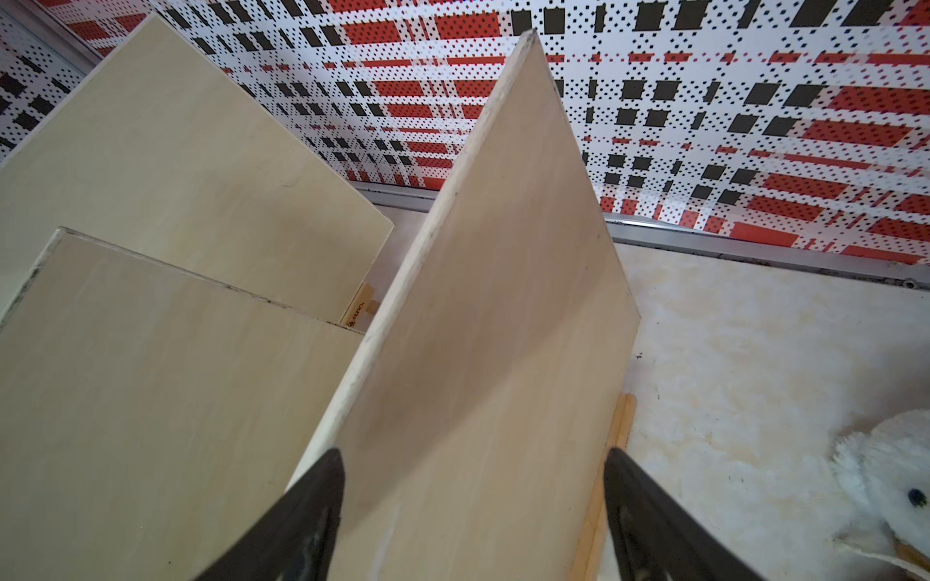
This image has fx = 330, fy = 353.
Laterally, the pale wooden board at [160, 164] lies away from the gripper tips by twenty-nine centimetres left.
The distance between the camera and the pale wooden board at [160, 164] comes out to thirty centimetres.
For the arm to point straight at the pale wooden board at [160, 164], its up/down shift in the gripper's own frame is five centimetres up.
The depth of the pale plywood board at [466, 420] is fifteen centimetres.
